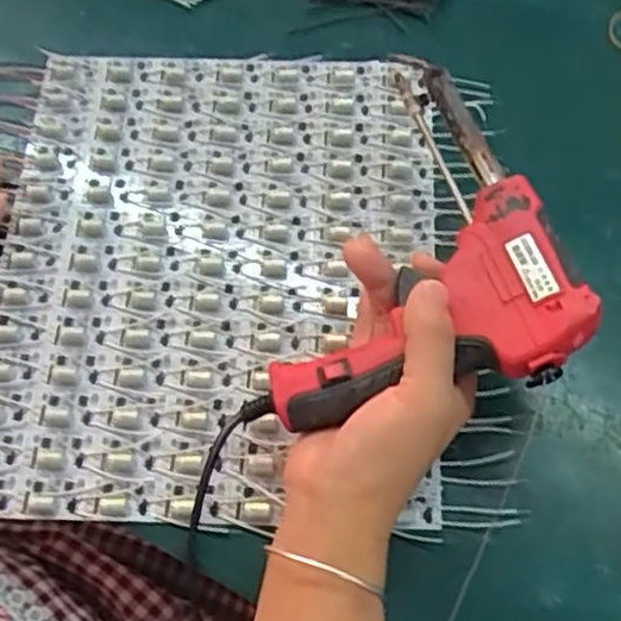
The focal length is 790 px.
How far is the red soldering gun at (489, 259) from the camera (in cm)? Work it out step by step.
Endpoints: (457, 91), (282, 425)
Actual span ≈ 17.9 cm
Span in the image = √((457 − 282)² + (425 − 91)²) = 377 px
Depth = focal length × actual span ÷ span in the image = 790 × 17.9 ÷ 377 = 37.5 cm
